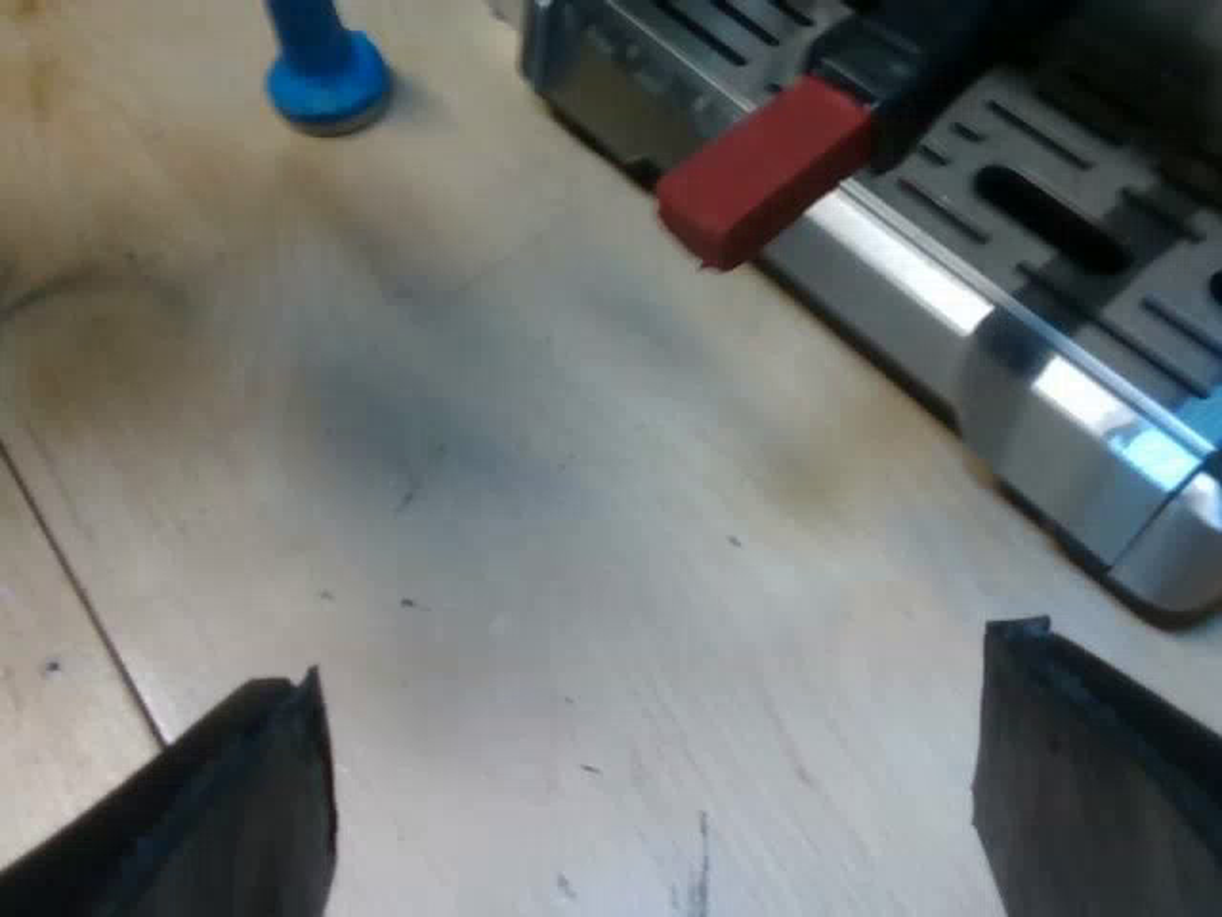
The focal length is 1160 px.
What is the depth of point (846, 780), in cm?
33.0
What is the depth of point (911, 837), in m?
0.321
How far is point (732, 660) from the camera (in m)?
0.351
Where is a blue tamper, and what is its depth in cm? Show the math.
Position in the image: (321, 69)
Edges: (268, 68), (390, 68)
Apparent size = 390 - 268 = 122 px
True size ≈ 4.9 cm
Depth = focal length * true size / apparent size = 1160 * 4.9 / 122 = 46.6 cm
